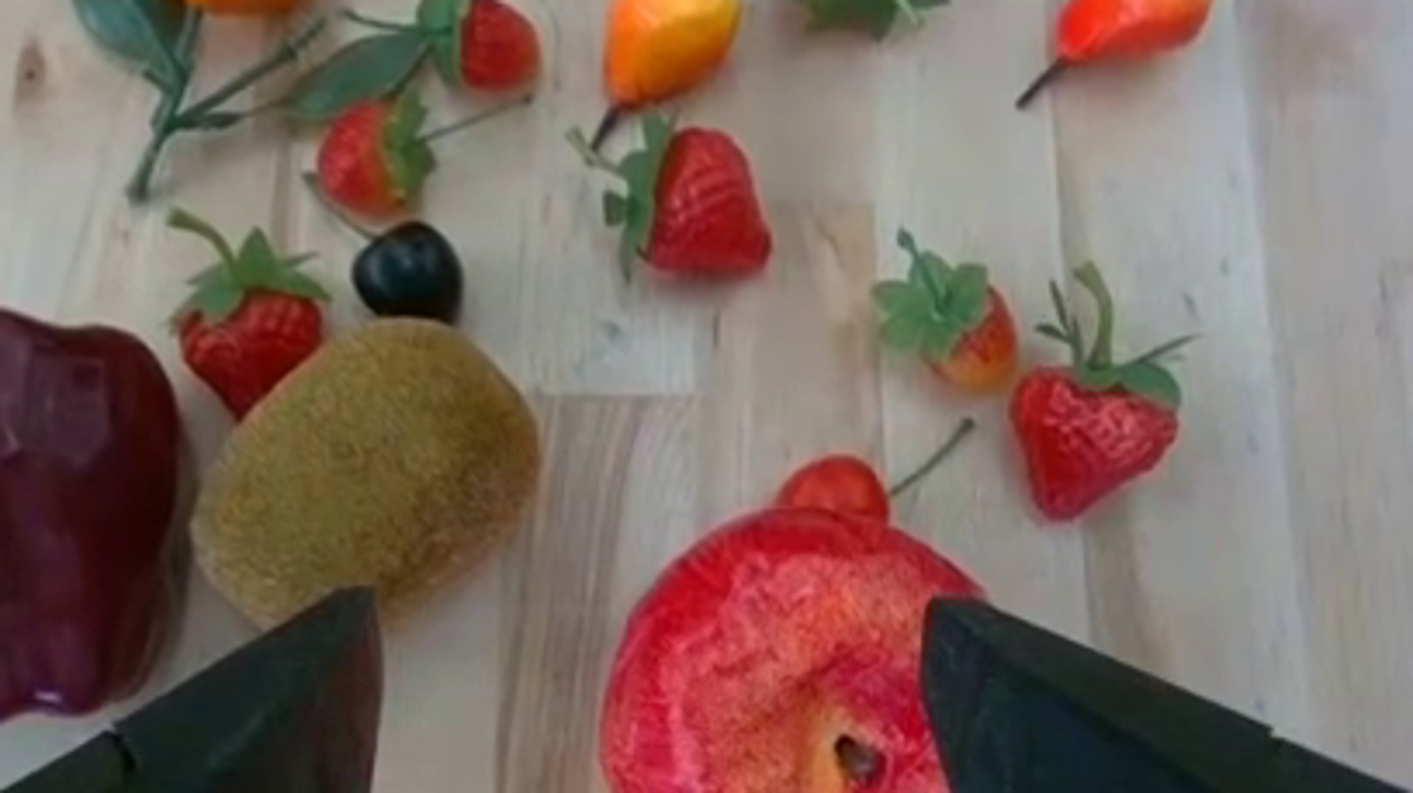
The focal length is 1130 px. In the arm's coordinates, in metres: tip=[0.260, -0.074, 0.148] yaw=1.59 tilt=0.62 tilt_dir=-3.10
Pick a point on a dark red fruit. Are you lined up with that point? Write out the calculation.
Dark red fruit: pixel (5, 503)
Where the gripper would land if it went straight down: (623, 693)
Error right in the image ≈ -0.113 m
Error up in the image ≈ 0.035 m
Image right, in the arm's axes = (cos(yaw), sin(yaw)) = (cos(1.59), sin(1.59)) = (-0.019, 1.000)
Image up, in the arm's axes = (-sin(yaw), cos(yaw)) = (-1.000, -0.019)
Move = error right × image right + error up × image up = -0.113 × (-0.019, 1.000) + 0.035 × (-1.000, -0.019) = (-0.033, -0.114) m
Goal = tip + move = (0.260, -0.074) + (-0.033, -0.114) = (0.227, -0.188) m
Distance to move = √((-0.033)² + (-0.114)²) = 0.119 m
Lined up (within 0.02 m)? 0.119 ≥ 0.02, so no
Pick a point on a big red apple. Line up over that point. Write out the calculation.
Big red apple: pixel (780, 718)
Where the gripper would land if it went straight down: (623, 693)
Error right in the image ≈ 0.026 m
Error up in the image ≈ -0.005 m
Image right, in the arm's axes = (cos(yaw), sin(yaw)) = (cos(1.59), sin(1.59)) = (-0.019, 1.000)
Image up, in the arm's axes = (-sin(yaw), cos(yaw)) = (-1.000, -0.019)
Move = error right × image right + error up × image up = 0.026 × (-0.019, 1.000) + (-0.005) × (-1.000, -0.019) = (0.005, 0.026) m
Goal = tip + move = (0.260, -0.074) + (0.005, 0.026) = (0.265, -0.048) m
Distance to move = √(0.005² + 0.026²) = 0.026 m
Already lined up (within 0.02 m)? 0.026 ≥ 0.02, so no
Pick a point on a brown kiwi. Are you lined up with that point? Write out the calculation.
Brown kiwi: pixel (361, 469)
Where the gripper would land if it went straight down: (623, 693)
Error right in the image ≈ -0.047 m
Error up in the image ≈ 0.042 m
Image right, in the arm's axes = (cos(yaw), sin(yaw)) = (cos(1.59), sin(1.59)) = (-0.019, 1.000)
Image up, in the arm's axes = (-sin(yaw), cos(yaw)) = (-1.000, -0.019)
Move = error right × image right + error up × image up = -0.047 × (-0.019, 1.000) + 0.042 × (-1.000, -0.019) = (-0.041, -0.048) m
Goal = tip + move = (0.260, -0.074) + (-0.041, -0.048) = (0.219, -0.122) m
Distance to move = √((-0.041)² + (-0.048)²) = 0.063 m
Lined up (within 0.02 m)? 0.063 ≥ 0.02, so no
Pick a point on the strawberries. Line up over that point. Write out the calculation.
Strawberries: pixel (690, 202)
Where the gripper would land if it went straight down: (623, 693)
Error right in the image ≈ 0.018 m
Error up in the image ≈ 0.105 m
Image right, in the arm's axes = (cos(yaw), sin(yaw)) = (cos(1.59), sin(1.59)) = (-0.019, 1.000)
Image up, in the arm's axes = (-sin(yaw), cos(yaw)) = (-1.000, -0.019)
Move = error right × image right + error up × image up = 0.018 × (-0.019, 1.000) + 0.105 × (-1.000, -0.019) = (-0.105, 0.016) m
Goal = tip + move = (0.260, -0.074) + (-0.105, 0.016) = (0.155, -0.058) m
Distance to move = √((-0.105)² + 0.016²) = 0.106 m
Already lined up (within 0.02 m)? 0.106 ≥ 0.02, so no
